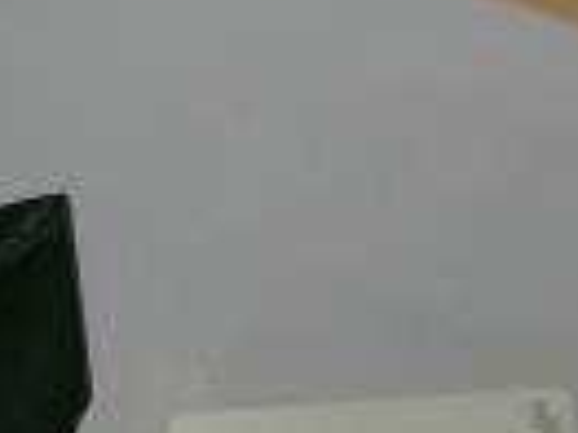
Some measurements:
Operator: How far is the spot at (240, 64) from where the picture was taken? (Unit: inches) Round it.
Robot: Approximately 12 in
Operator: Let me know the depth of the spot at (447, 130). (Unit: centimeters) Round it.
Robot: Approximately 28 cm
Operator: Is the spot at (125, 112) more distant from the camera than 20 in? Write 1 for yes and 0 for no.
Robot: 0
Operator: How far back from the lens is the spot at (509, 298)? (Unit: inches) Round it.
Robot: Approximately 9 in
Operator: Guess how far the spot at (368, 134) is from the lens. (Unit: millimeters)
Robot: Approximately 284 mm
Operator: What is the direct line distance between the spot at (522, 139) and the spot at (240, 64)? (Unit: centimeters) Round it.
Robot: Approximately 9 cm
